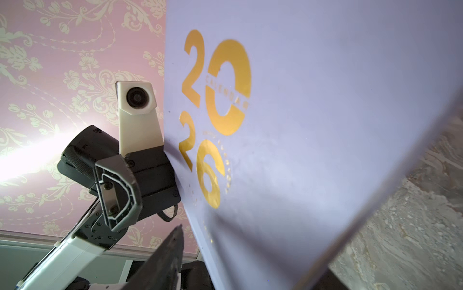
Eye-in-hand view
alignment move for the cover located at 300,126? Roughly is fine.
Right 2 cm, up 7 cm

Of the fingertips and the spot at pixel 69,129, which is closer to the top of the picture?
The spot at pixel 69,129

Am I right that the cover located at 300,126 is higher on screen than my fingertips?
Yes

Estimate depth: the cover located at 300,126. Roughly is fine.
4 cm

